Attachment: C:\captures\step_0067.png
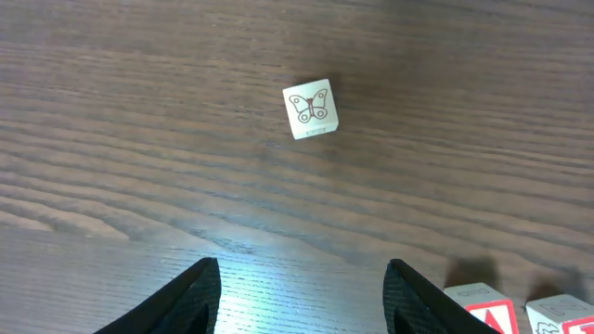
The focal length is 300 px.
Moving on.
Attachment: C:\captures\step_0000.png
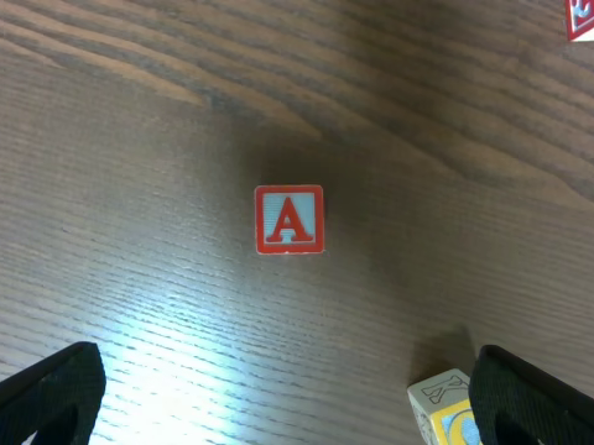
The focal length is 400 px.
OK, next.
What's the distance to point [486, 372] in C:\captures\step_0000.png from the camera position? roughly 90 millimetres
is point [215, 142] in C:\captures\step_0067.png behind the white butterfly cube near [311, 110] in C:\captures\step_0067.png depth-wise yep
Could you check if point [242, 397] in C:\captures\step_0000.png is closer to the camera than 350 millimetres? yep
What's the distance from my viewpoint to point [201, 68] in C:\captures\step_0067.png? roughly 227 millimetres
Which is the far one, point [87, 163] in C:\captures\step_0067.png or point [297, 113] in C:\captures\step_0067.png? point [87, 163] in C:\captures\step_0067.png
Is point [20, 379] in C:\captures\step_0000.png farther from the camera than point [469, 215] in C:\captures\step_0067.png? nope
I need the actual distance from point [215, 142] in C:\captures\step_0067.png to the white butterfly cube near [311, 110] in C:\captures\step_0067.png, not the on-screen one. roughly 79 millimetres
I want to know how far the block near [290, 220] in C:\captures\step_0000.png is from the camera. roughly 175 millimetres
